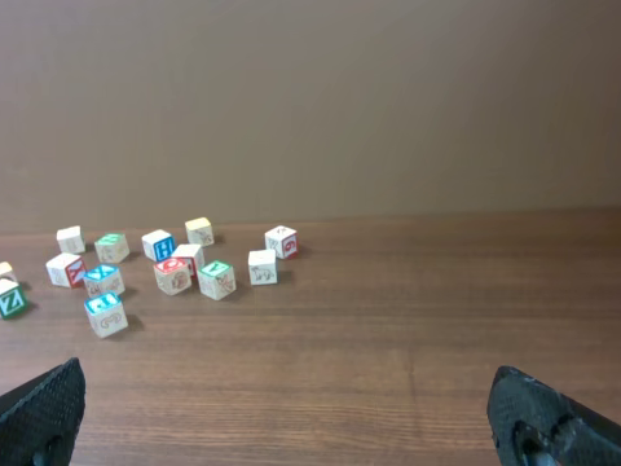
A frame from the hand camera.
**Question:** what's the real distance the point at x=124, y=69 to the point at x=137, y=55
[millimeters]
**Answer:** 27 millimeters

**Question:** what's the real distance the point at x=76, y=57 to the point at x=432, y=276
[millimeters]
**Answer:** 529 millimeters

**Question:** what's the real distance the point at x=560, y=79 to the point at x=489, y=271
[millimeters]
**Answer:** 269 millimeters

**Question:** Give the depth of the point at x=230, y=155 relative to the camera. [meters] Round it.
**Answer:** 0.59 meters

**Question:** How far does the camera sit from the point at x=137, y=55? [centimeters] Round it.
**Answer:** 53 centimeters

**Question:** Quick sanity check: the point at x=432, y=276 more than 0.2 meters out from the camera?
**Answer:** yes

